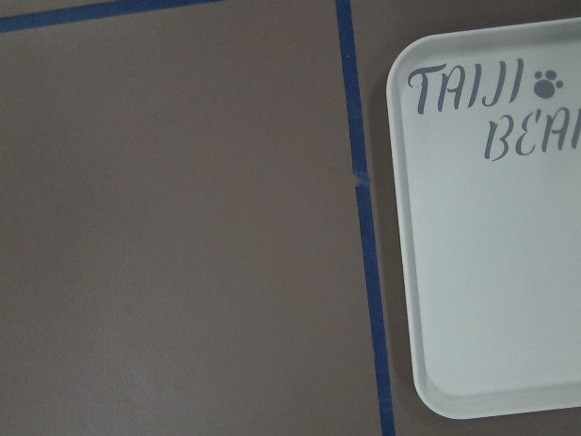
distance from camera to the spot at (539,23) (centimeters)? Round it.
28
In this picture, how far from the camera is the spot at (282,104) (centimeters)? Round it.
30
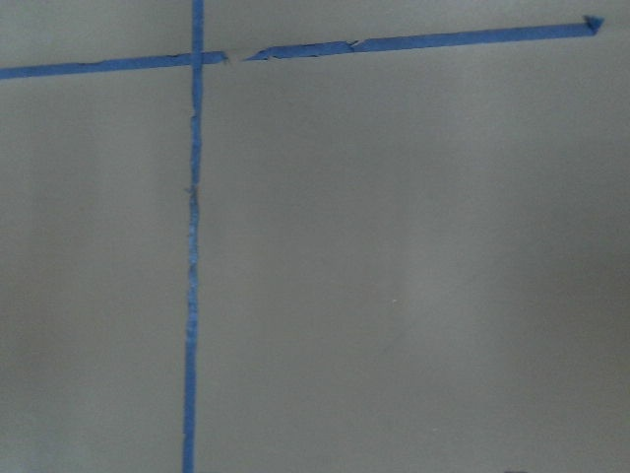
distance from camera to the spot at (355,113) (centimeters)? Round it.
35
In this picture, how far from the camera is the spot at (537,246) (centimeters)? Round it.
33
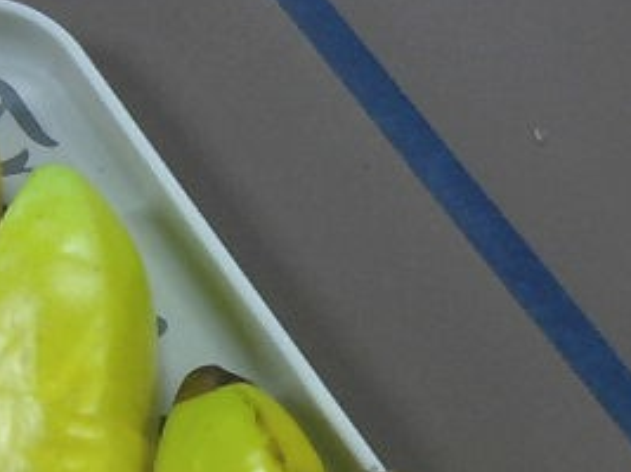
distance from camera to the spot at (561,451) (centimeters)? Round it.
22
In this picture, how far from the camera is the spot at (573,397) (centimeters)? Round it.
23
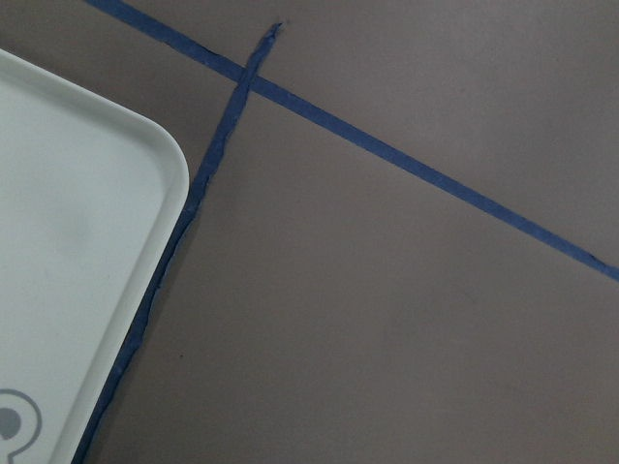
distance from camera to the spot at (218,371) (centimeters)? Round it.
26
In this picture, how far from the camera is the spot at (372,237) (centimeters)? Round it.
29
